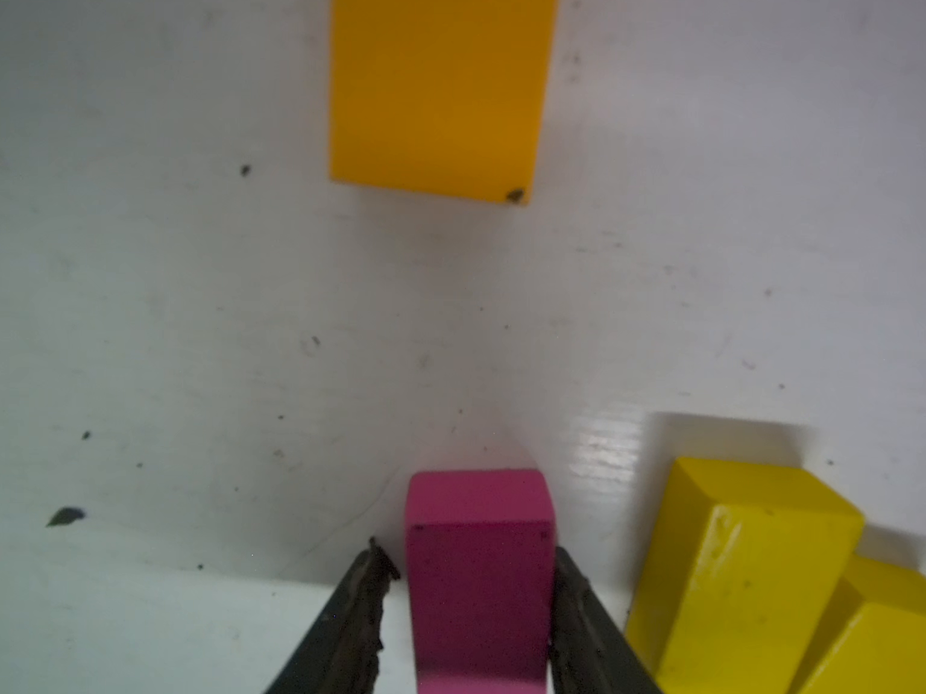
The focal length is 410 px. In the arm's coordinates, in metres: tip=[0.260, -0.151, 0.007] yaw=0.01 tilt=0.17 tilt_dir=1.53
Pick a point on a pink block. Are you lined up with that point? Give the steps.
Pink block: at (480, 584)
Where the gripper would land: (466, 568)
Error right in the picture ≈ 0.002 m
Error up in the picture ≈ 0.011 m (measured parallel to the ground, though from here the point appears below the landing spot)
Picture right, in the arm's axes = (cos(yaw), sin(yaw)) = (cos(0.01), sin(0.01)) = (1.000, 0.010)
Picture up, in the arm's axes = (-sin(yaw), cos(yaw)) = (-0.010, 1.000)
Move = error right × picture right + error up × picture up = 0.002 × (1.000, 0.010) + 0.011 × (-0.010, 1.000) = (0.002, 0.011) m
Target = tip + move = (0.260, -0.151) + (0.002, 0.011) = (0.262, -0.140) m
Length of the move = √(0.002² + 0.011²) = 0.011 m
Lined up (within 0.02 m)? 0.011 < 0.02, so yes
